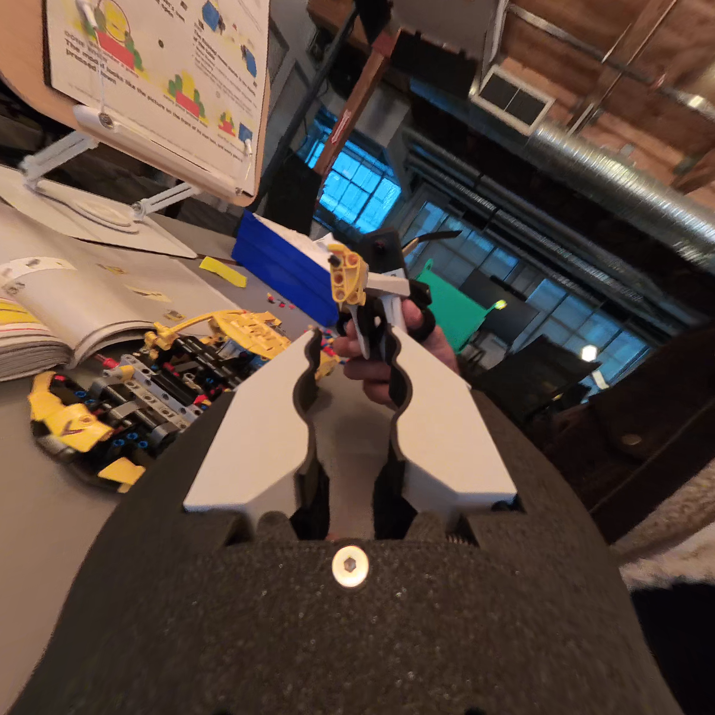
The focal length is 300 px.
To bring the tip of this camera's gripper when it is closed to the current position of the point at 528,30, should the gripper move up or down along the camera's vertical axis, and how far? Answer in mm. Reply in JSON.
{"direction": "up", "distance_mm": 3171}

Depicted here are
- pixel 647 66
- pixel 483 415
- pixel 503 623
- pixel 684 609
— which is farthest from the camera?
pixel 647 66

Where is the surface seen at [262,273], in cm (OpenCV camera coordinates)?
(-20.4, -18.0, 64.2)

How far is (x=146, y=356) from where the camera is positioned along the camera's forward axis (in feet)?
0.74

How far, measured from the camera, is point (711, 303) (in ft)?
13.16

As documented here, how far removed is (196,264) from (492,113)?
3643 millimetres

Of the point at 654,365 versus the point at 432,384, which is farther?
the point at 654,365

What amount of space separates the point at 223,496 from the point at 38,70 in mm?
416

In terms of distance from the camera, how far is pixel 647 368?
30.3 centimetres

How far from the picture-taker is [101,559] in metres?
0.05

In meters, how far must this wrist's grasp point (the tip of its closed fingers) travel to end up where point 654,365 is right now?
0.33

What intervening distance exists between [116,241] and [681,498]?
63.1 centimetres

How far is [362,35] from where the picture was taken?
380.9 centimetres

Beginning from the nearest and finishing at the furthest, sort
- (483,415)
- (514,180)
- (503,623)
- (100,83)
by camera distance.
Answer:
1. (503,623)
2. (483,415)
3. (100,83)
4. (514,180)

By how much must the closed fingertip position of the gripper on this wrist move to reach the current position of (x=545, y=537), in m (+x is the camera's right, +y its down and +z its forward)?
(0.036, 0.049, -0.095)

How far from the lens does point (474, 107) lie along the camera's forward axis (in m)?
3.03

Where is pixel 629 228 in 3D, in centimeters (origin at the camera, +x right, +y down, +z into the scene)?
(367.3, -174.5, 404.4)

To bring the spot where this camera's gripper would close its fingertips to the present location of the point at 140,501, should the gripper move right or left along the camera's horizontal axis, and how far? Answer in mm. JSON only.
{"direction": "left", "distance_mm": 46}

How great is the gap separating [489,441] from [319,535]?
0.18 metres

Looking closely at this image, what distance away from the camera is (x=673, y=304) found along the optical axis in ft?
14.15

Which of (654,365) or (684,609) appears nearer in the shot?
(684,609)

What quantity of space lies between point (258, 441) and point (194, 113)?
0.50 metres

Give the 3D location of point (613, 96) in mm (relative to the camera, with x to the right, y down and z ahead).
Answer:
(2533, -2585, 2973)

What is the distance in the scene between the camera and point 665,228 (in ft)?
9.49

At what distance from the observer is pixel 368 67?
385.7 cm

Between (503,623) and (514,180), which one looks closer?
(503,623)

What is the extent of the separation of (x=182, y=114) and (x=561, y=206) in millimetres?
5659
